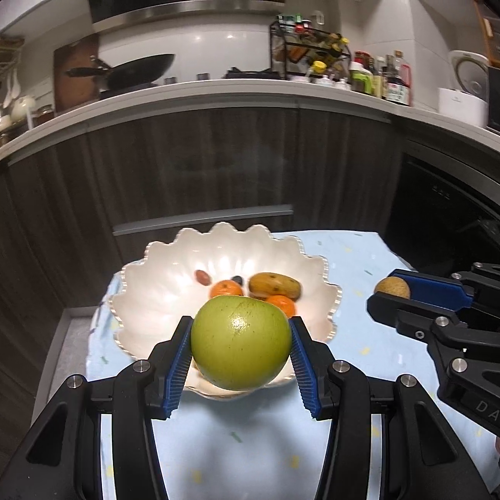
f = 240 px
Reading the scene left to right like a line of text, which comes first, the green apple located at (240, 337) or the wok located at (146, 70)? Answer: the wok
Treated as a south-up map, would the wok located at (146, 70) lie to the north of the green apple located at (240, 337)? Answer: no
Which image half, left or right, should the arm drop a lid in so it shares a side with the part of the white scalloped bowl located at (161, 290)? Answer: left
Suppose a laser rangefinder on the camera measures both. Which reflection returns sooner, the wok located at (146, 70) or the green apple located at (240, 337)? Answer: the green apple
Would shoving the wok located at (146, 70) leftward bring it closer to the middle of the picture? Answer: no
A robot ignoring depth compares the image sizes of the wok located at (146, 70) and the green apple located at (240, 337). Would it overestimate or underestimate the true size of the green apple located at (240, 337) relative to the wok located at (146, 70)? Answer: overestimate
